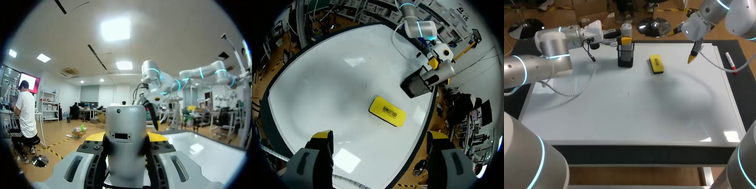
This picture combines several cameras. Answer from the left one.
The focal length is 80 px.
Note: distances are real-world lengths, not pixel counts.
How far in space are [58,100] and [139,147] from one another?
509.6cm

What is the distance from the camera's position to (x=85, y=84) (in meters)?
5.157

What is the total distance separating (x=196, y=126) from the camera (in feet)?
8.898

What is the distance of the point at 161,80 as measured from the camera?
0.443 m

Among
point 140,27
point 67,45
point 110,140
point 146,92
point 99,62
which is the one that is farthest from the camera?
point 99,62

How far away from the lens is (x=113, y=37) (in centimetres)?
159.4

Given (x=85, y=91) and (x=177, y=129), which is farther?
(x=85, y=91)

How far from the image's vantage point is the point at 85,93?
5217 mm

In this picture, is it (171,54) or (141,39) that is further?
(171,54)

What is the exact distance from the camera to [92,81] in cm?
471.9

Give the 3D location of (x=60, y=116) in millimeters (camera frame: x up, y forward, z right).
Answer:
(-1103, 3532, -3841)

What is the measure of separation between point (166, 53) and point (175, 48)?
0.392 meters

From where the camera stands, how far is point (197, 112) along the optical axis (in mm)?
3045

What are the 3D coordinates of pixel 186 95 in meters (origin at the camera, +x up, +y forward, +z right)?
(0.112, 3.904, 3.311)

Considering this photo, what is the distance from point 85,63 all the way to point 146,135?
351.6 centimetres

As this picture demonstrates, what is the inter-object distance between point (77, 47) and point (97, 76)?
234.7cm

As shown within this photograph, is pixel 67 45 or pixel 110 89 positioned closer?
pixel 67 45

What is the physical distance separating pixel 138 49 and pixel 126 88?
300.9cm

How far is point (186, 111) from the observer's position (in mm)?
1991

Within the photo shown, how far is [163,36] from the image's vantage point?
151.8 cm

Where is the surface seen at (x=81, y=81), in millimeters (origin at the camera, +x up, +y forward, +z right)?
(1010, 4579, -2896)

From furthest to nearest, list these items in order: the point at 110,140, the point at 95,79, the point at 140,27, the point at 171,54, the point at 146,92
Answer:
the point at 95,79, the point at 171,54, the point at 140,27, the point at 146,92, the point at 110,140

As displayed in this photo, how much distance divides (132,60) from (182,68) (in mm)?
2210
